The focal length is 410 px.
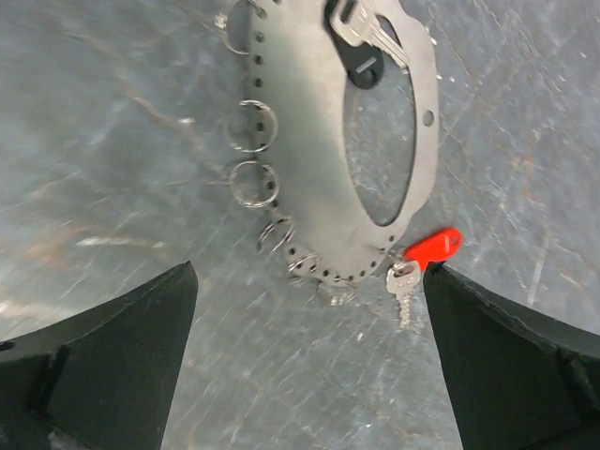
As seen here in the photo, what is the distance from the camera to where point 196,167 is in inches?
7.20

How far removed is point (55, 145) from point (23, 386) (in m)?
0.119

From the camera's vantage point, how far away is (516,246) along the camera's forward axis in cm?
31.4

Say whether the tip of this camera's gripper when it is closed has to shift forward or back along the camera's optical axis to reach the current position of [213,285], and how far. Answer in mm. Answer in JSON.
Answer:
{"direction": "forward", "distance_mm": 53}

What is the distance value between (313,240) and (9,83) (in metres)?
0.146

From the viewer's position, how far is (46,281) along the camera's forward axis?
16.8 centimetres

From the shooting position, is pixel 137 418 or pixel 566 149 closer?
pixel 137 418

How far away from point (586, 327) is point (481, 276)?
0.214 meters

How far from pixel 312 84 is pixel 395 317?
0.161 m

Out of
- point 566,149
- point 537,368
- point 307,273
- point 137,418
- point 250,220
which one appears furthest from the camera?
point 566,149

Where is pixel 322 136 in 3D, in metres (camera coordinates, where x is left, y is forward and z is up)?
(-0.012, 0.208, 0.045)

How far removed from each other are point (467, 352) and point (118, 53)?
16.0cm

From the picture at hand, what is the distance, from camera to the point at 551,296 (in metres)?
0.363

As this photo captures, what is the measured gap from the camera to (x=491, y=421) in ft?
0.307

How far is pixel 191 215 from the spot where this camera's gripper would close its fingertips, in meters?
0.069

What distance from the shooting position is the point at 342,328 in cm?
25.1

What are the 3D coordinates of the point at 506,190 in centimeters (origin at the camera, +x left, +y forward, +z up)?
(-15.1, 29.0, 2.5)

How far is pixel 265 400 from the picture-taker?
23.9 centimetres

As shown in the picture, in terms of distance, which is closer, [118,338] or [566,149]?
[118,338]

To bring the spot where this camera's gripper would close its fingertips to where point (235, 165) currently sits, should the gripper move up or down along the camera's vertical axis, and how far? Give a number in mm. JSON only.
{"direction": "up", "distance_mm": 45}

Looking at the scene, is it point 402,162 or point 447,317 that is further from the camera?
point 402,162

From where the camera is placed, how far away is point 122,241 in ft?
0.580

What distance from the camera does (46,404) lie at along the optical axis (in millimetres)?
68

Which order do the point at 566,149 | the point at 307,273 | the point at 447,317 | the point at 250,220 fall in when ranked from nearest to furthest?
the point at 447,317 < the point at 250,220 < the point at 307,273 < the point at 566,149

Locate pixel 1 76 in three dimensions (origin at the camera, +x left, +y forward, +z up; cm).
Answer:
(10.4, 14.3, 5.2)

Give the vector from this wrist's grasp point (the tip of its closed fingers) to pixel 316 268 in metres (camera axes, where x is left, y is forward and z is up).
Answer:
(-0.006, 0.079, -0.007)

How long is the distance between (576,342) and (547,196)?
28.5cm
